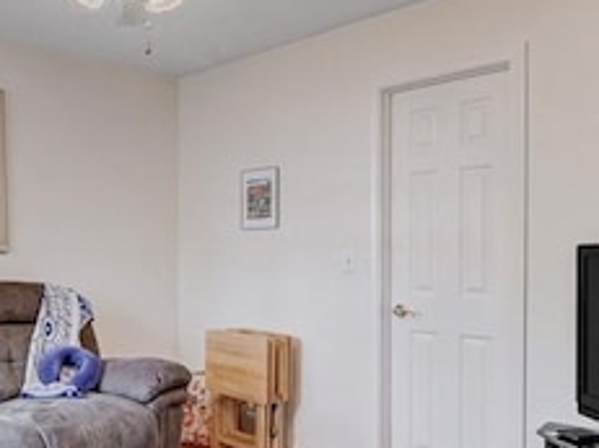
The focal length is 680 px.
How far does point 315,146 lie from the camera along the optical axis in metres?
3.97

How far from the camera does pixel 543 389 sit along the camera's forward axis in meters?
3.19

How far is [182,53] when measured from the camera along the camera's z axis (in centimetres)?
414

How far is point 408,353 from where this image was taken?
12.2 ft

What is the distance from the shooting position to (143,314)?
444cm

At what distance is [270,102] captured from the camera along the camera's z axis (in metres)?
4.19

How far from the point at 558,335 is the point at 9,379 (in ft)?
8.08

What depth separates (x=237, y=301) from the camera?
14.3 ft

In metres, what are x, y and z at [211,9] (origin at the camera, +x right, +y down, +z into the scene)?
(-0.47, -1.07, 3.42)

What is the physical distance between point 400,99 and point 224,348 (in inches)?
65.7

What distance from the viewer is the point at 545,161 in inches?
127

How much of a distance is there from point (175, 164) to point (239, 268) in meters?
0.93

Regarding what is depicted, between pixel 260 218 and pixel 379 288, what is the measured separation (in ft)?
2.95

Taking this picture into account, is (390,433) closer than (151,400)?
No

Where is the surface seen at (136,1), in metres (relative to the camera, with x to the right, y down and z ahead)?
(-0.54, -0.72, 2.15)

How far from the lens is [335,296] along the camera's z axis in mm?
3881

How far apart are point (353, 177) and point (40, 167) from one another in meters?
1.81

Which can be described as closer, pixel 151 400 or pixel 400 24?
pixel 151 400

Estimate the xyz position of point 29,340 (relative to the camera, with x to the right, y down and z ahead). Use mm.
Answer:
(-1409, 613, 3295)

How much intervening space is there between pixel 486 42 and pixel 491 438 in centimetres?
180

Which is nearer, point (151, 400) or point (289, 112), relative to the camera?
point (151, 400)
